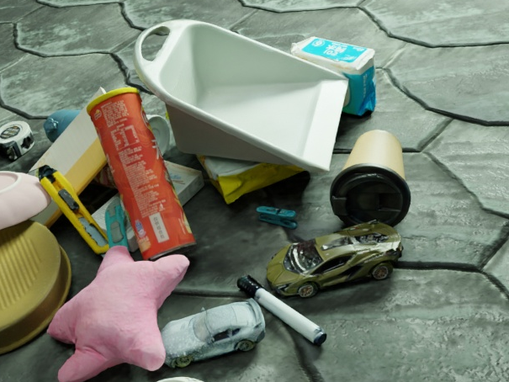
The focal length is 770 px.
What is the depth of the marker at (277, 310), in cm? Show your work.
Edges: (239, 278), (324, 341)
Actual span across the view ≈ 11.7 cm
Span in pixels = sqrt((324 - 239)^2 + (341 - 278)^2) = 106 px
Distance = focal length * actual span / span in pixels = 770 * 11.7 / 106 = 85.0 cm
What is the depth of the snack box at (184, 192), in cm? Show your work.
Edges: (104, 229), (176, 164)
Actual span across the view ≈ 13.3 cm
Span in pixels = sqrt((176 - 104)^2 + (229 - 164)^2) = 97 px
Distance = focal length * actual span / span in pixels = 770 * 13.3 / 97 = 105.6 cm
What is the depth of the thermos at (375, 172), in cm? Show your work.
Edges: (370, 130), (370, 221)
Actual span across the view ≈ 11.2 cm
Span in pixels = 221 - 130 = 91 px
Distance = focal length * actual span / span in pixels = 770 * 11.2 / 91 = 94.8 cm
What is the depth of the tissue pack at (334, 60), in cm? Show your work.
Edges: (291, 51), (374, 51)
Actual span across the view ≈ 12.5 cm
Span in pixels = 374 - 291 = 83 px
Distance = focal length * actual span / span in pixels = 770 * 12.5 / 83 = 116.0 cm
